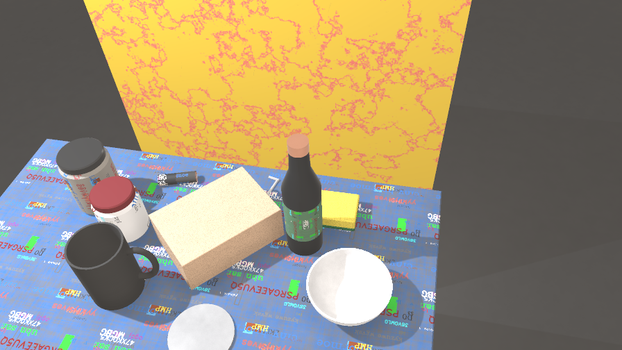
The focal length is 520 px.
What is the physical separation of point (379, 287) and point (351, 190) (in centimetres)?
21.4

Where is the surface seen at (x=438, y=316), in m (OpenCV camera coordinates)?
(0.417, 0.463, 1.699)

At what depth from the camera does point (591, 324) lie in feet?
5.45

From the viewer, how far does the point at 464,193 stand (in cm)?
205.0

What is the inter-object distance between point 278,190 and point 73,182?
0.34 metres

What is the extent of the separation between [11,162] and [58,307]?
1740mm

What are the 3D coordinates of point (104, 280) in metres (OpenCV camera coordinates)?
(-0.294, 0.151, 0.738)

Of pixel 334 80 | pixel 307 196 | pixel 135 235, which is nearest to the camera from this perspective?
pixel 307 196

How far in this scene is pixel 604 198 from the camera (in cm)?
200.9

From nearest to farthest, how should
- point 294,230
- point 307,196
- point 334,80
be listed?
1. point 307,196
2. point 294,230
3. point 334,80

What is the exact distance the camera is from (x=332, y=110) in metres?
1.22

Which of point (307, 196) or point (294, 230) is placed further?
point (294, 230)

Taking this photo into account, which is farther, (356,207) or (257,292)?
(356,207)

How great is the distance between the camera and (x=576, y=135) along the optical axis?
7.387 ft

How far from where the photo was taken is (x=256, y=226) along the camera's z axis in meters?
0.82

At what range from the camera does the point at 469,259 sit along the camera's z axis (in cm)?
184.3

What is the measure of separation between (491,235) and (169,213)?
1.41 m

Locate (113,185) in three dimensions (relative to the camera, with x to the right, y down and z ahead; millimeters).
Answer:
(-320, 17, 841)

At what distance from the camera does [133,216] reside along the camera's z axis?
2.771ft

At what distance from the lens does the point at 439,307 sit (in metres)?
1.72

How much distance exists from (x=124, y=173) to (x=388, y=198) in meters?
0.50

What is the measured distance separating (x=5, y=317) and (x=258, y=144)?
72.3 cm
